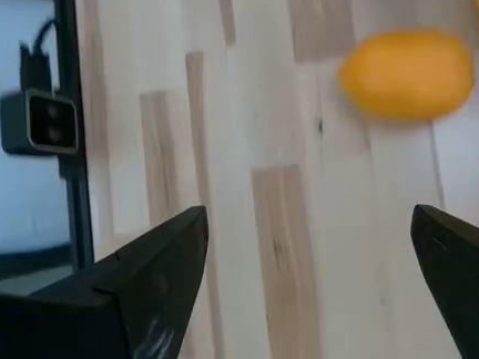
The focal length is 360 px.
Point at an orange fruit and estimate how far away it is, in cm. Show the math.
Location: (407, 72)
Endpoints: (338, 74), (474, 74)
Size in pixels = 474 − 338 = 136 px
True size ≈ 7.9 cm
Depth = focal length × true size / size in pixels = 360 × 7.9 / 136 = 20.9 cm
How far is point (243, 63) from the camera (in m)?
0.280
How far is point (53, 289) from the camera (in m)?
0.060
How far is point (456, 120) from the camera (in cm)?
24.5
